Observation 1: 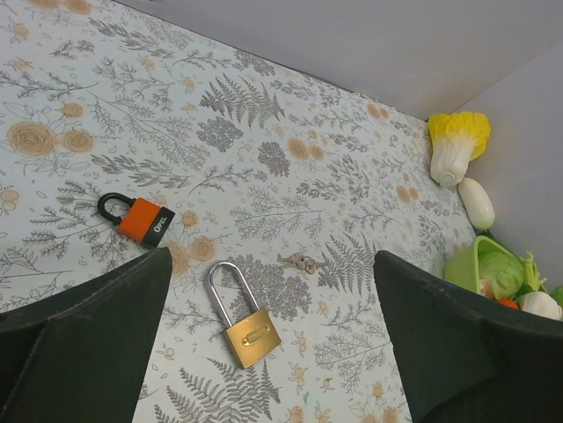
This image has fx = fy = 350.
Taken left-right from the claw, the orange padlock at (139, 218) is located 14 cm left.
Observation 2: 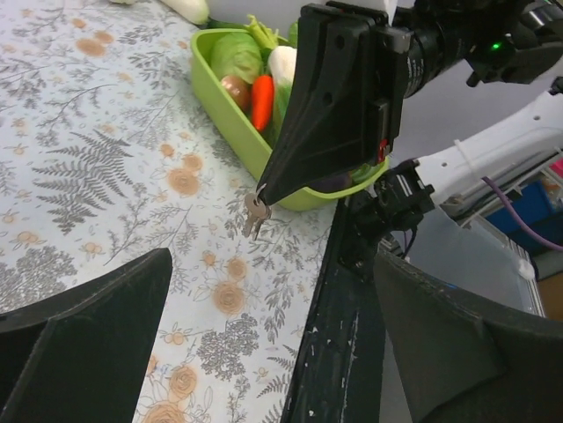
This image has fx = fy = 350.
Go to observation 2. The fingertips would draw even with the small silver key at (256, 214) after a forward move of 8 cm.
